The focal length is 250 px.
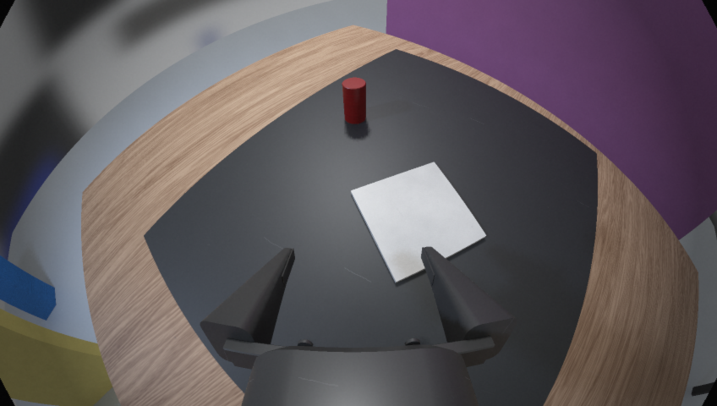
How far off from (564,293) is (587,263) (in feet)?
0.190

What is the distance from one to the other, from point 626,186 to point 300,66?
2.086ft

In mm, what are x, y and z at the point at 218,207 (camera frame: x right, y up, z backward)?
(-152, -5, -240)

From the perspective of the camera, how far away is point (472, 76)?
15.18 inches

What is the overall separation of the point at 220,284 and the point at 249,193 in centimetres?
10.1

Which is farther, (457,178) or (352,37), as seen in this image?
(352,37)

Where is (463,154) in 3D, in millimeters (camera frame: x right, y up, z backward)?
(125, 58, -273)

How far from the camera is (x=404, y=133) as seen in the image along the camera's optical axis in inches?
11.52

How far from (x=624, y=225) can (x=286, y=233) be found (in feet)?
1.503

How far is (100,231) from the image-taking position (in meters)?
0.224

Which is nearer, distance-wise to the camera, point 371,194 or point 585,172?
point 371,194

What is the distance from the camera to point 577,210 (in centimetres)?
22.7

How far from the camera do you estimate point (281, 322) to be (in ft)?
0.588

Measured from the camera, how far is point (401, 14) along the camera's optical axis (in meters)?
0.570

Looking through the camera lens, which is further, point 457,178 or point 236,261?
point 457,178

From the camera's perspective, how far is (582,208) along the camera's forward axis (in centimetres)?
22.8

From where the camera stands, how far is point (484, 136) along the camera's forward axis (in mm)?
291
